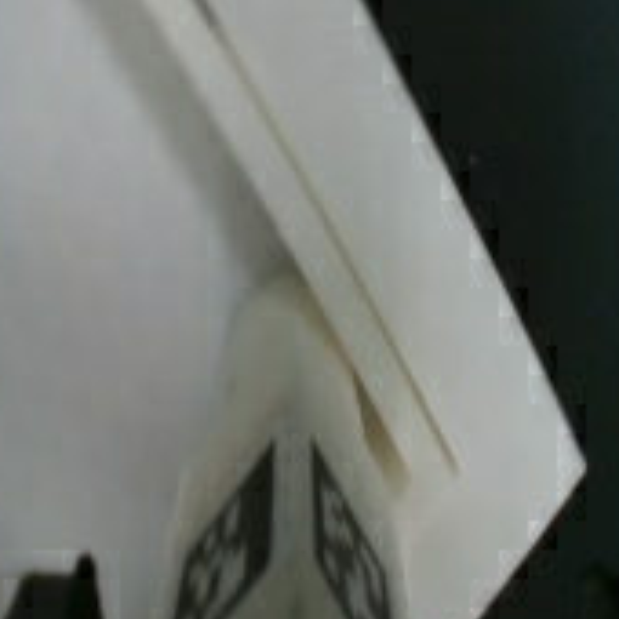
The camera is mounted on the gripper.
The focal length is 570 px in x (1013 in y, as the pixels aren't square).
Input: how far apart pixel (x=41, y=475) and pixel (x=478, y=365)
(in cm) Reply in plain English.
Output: That's roughly 11.0 cm.
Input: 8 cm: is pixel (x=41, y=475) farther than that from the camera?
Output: yes
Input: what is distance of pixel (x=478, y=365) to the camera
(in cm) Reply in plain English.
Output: Around 12.0 cm.
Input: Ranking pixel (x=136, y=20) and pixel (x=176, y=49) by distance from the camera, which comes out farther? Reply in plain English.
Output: Pixel (x=136, y=20) is more distant.
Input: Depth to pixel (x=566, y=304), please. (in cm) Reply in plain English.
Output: That's 15.0 cm.
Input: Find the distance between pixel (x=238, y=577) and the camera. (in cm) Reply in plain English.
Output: About 6.9 cm.
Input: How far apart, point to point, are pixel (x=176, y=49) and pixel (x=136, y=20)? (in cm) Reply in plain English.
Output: ~3.0 cm
